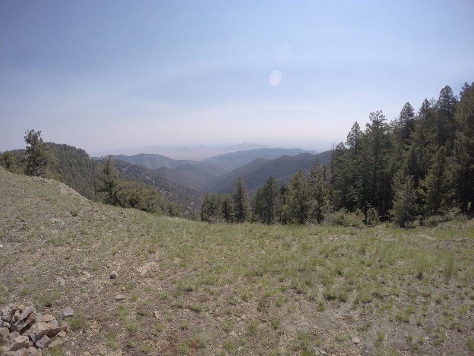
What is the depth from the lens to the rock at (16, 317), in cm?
578.9
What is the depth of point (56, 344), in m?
5.430
